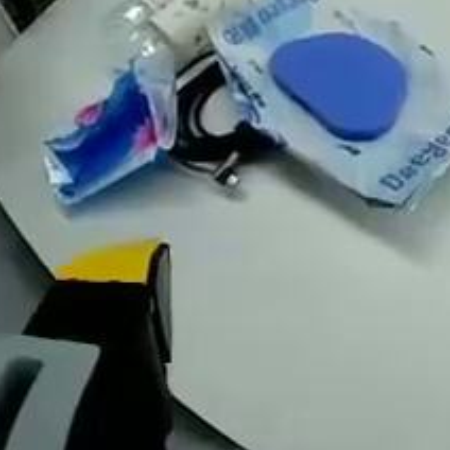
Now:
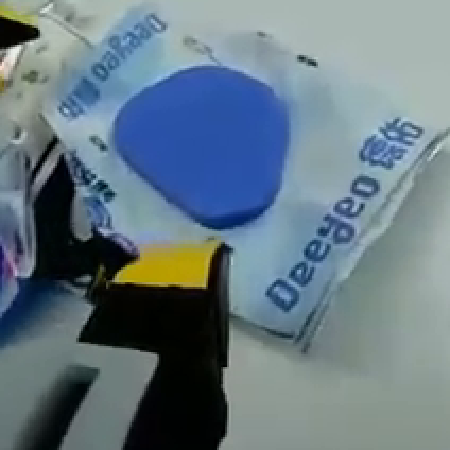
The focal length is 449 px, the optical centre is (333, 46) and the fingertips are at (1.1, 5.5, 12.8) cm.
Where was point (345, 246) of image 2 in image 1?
[440, 159]
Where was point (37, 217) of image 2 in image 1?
[178, 108]
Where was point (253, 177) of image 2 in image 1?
[377, 111]
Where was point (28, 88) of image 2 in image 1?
[188, 11]
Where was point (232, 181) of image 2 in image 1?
[361, 111]
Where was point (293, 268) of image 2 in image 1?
[402, 168]
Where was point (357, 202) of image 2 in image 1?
out of view
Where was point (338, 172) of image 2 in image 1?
[439, 120]
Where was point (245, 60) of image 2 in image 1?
[380, 37]
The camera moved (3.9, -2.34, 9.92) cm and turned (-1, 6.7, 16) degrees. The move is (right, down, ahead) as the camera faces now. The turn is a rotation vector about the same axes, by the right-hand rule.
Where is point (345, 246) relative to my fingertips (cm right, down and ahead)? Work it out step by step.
Same point in image 1: (440, 159)
Lens distortion: noticeable, but triangulation still works here
Without the rotation = (440, 159) rotated by (1, -6.7, -16) degrees = (411, 122)
Parallax in y = 122 − 246 = -124 px
Pixels from centre = 122 − 46 = 76 px
Depth = (focal length × move down − pixels from centre × move ahead) / parallax = (449 × (-2.34) − 76 × 9.92) / (-124) = (-1050.66 − 753.92) / (-124) = -1804.58 / (-124) = 14.6 cm
Right of the camera ≈ 0.4 cm
Down from the camera ≈ 7.0 cm
From the fingertips = (right, down, depth) − fingertips = (0.4, 7.0, 14.6) − (1.1, 5.5, 12.8) = (-0.7, 1.5, 1.8) cm
Between the fingers? no
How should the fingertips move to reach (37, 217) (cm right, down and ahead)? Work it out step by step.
Same point in image 1: (178, 108)
Lens distortion: too large to triangulate
Estimated depth ≈ 22.0 cm
Right of the camera ≈ -18.6 cm
Down from the camera ≈ 10.7 cm
From the fingertips = (right, down, depth) − fingertips = (-18.6, 10.7, 22.0) − (1.1, 5.5, 12.8) = (-19.7, 5.2, 9.2) cm
Between the fingers? no
